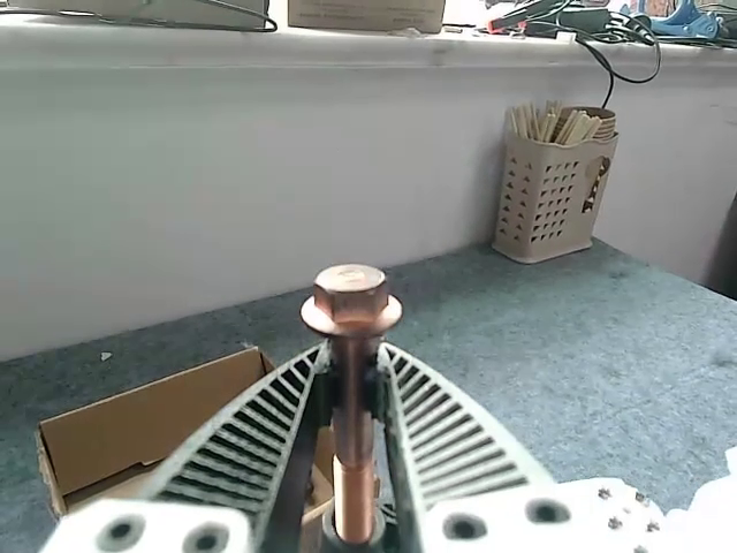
the point at [473, 312] distance from lens: 0.568 meters.
the point at [413, 184] z distance from camera: 0.625 meters.
the point at [207, 464] distance from lens: 0.088 meters.
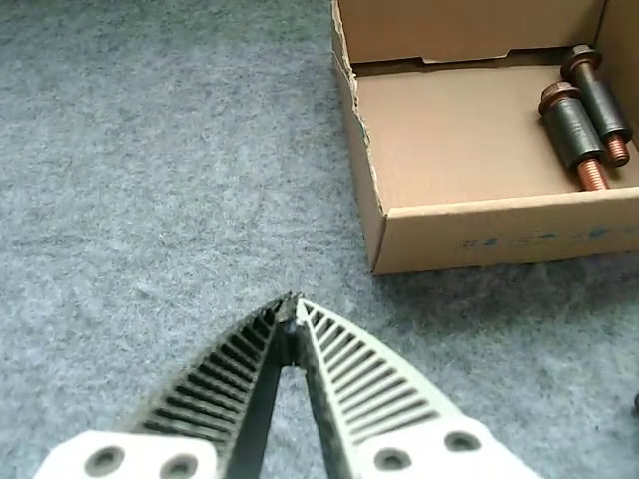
the point at [523, 124] distance from lens: 0.242 meters.
the point at [481, 372] z distance from camera: 0.181 meters.
the point at [576, 416] distance from lens: 0.173 meters.
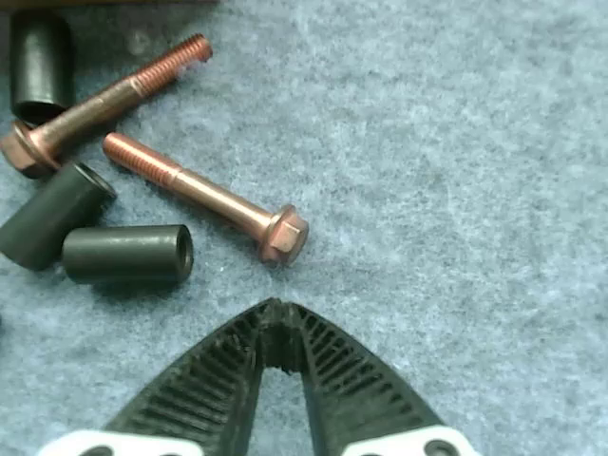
the point at [309, 304] distance from lens: 0.138 meters.
the point at [143, 358] z distance from camera: 0.136 meters.
the point at [224, 259] distance from lens: 0.140 meters.
